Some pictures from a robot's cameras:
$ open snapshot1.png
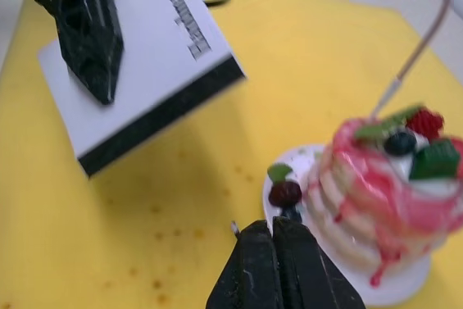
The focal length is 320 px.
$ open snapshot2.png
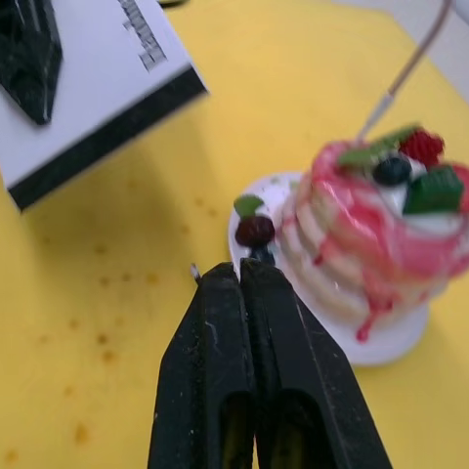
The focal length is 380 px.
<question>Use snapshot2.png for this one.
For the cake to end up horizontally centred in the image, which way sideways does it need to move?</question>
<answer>Left.</answer>
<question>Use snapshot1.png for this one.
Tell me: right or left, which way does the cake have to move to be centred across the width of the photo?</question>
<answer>Left.</answer>
